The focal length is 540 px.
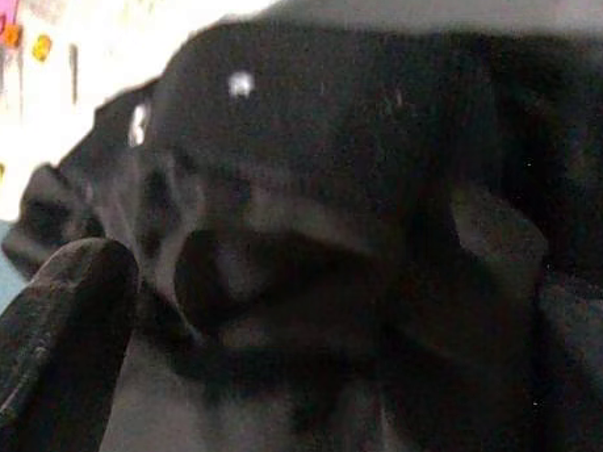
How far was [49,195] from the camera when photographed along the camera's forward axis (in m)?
0.19

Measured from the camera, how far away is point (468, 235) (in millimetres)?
99

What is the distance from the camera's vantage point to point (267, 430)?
11.4 cm

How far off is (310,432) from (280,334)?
22mm

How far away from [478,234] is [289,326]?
44mm

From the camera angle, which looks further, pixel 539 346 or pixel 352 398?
pixel 352 398

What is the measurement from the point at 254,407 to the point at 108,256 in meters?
0.05

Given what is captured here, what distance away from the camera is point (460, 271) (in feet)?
0.32

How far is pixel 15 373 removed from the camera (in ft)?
0.20

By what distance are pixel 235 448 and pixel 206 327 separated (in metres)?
0.03

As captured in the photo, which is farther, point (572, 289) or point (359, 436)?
point (359, 436)

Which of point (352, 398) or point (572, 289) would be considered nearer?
point (572, 289)

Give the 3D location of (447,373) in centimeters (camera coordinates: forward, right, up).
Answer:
(9.5, 2.6, -2.7)

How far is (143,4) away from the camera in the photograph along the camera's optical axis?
1231 mm

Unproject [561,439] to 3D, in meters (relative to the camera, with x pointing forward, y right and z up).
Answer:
(0.080, 0.039, -0.032)

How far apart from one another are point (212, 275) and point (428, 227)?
0.05 m

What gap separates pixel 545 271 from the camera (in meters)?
0.09

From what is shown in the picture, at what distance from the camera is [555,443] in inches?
3.20

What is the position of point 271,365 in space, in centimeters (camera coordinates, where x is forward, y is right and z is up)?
(11.6, -0.7, -3.1)

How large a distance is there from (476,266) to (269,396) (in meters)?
0.05

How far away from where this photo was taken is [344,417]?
0.362 ft
